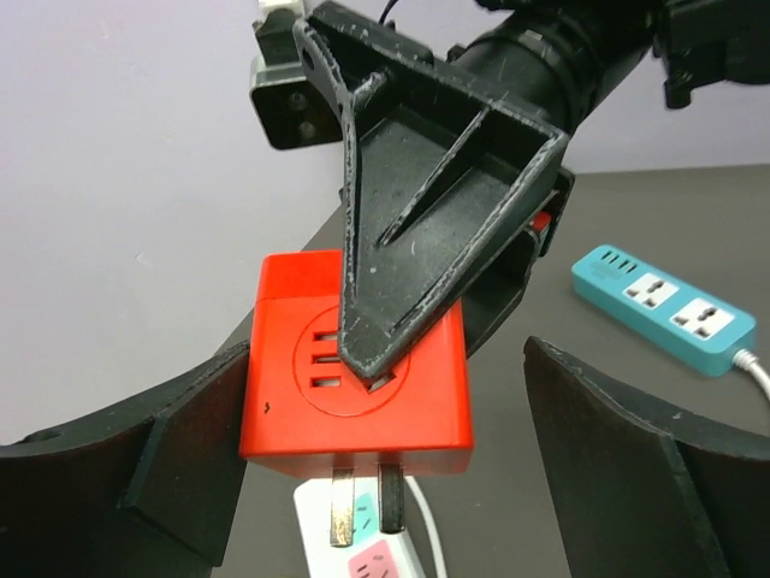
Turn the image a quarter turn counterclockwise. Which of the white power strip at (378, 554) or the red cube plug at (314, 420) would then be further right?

the white power strip

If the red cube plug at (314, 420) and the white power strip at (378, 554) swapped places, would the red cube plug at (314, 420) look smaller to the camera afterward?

yes

